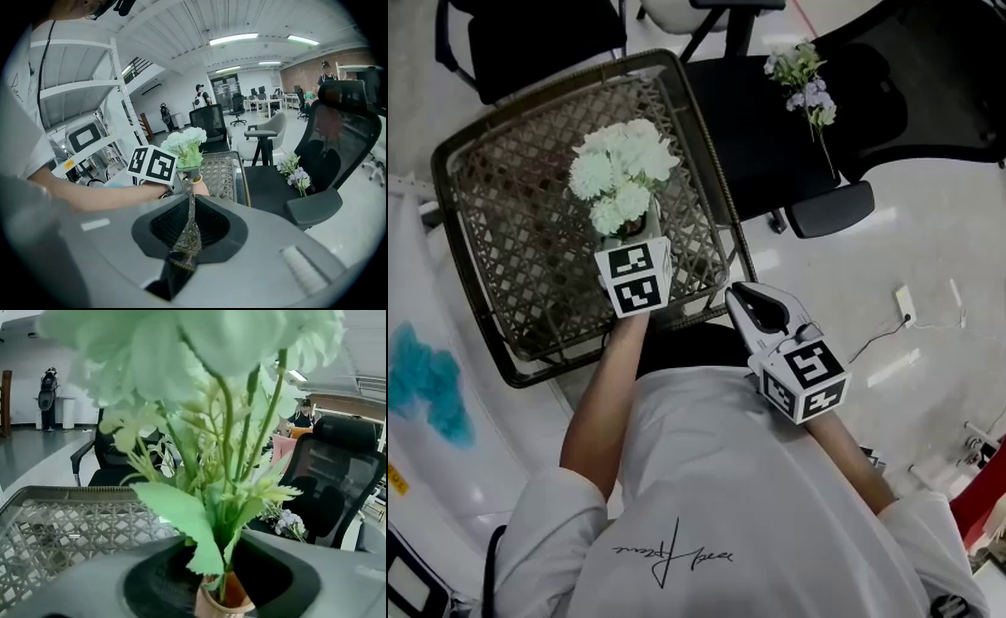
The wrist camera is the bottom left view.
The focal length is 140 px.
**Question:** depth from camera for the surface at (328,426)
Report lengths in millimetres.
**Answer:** Approximately 565 mm.

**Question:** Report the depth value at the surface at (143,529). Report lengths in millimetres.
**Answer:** 294 mm, roughly.

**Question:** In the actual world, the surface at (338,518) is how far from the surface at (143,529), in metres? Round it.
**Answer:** Around 0.76 m, point to point.

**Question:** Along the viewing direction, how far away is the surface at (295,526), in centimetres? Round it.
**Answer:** Maybe 52 cm.

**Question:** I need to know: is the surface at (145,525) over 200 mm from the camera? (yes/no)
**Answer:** yes

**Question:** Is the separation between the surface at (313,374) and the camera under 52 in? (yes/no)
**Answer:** no

